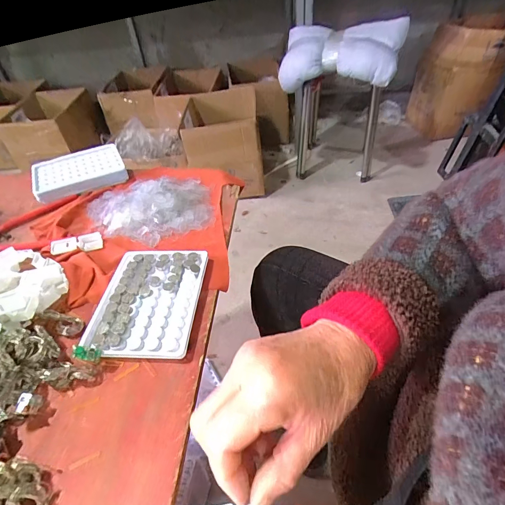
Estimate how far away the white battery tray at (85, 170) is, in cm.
53.3
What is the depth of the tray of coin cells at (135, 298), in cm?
34.0
